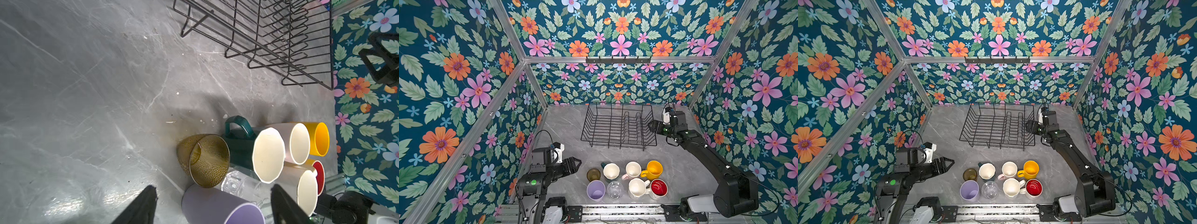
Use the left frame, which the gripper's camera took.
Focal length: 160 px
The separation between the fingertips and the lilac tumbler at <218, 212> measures 13.4 cm.
